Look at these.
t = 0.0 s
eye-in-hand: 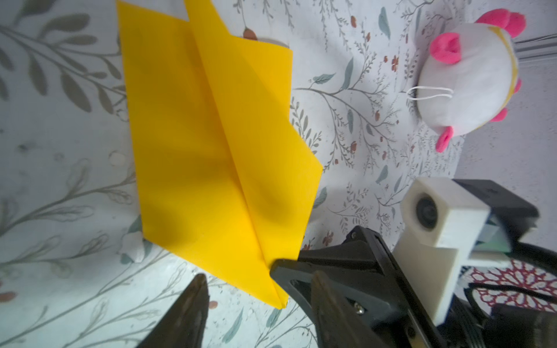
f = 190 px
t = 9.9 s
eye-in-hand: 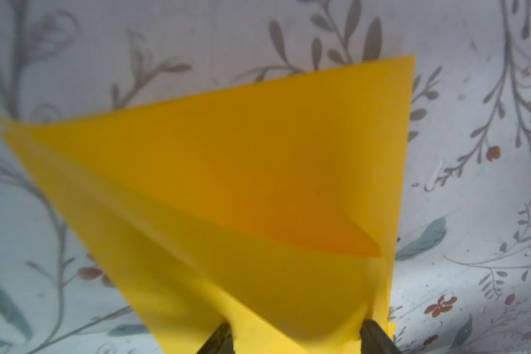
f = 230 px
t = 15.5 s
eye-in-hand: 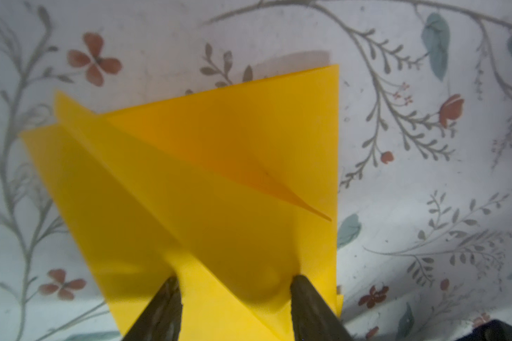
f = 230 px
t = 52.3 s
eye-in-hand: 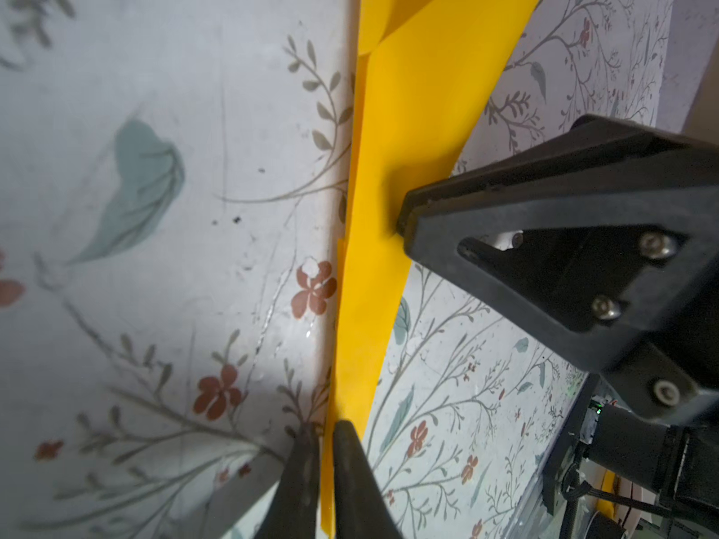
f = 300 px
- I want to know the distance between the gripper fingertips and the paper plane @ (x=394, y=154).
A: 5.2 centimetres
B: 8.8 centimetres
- B
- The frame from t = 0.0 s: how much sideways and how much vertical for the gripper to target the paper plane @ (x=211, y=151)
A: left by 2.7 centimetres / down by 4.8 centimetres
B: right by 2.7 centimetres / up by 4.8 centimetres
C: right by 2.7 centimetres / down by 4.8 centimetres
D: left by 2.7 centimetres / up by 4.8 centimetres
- D
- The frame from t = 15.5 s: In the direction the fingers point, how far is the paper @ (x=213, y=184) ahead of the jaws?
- 0.7 centimetres
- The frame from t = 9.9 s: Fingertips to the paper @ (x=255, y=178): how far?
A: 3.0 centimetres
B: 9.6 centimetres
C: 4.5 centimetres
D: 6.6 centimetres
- D
